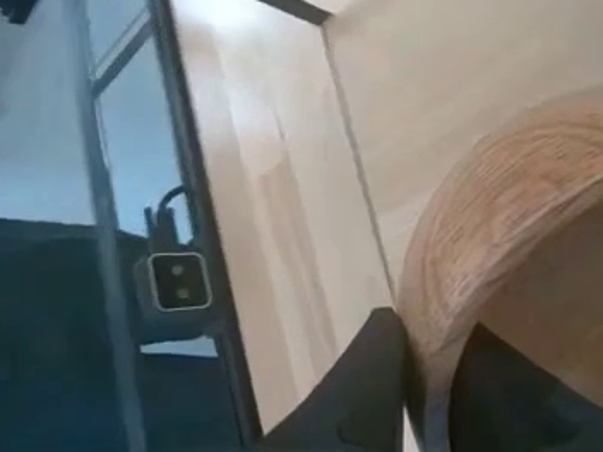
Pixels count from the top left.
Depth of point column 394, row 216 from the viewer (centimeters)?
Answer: The camera is 26.1 cm from point column 394, row 216.
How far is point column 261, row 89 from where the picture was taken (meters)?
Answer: Roughly 0.383 m.
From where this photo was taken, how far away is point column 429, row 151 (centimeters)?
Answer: Roughly 25.0 cm.
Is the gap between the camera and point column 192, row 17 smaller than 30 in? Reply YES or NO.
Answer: YES
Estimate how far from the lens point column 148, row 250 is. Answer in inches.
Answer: Estimated at 16.1 in.
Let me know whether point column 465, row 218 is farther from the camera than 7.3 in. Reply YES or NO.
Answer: NO
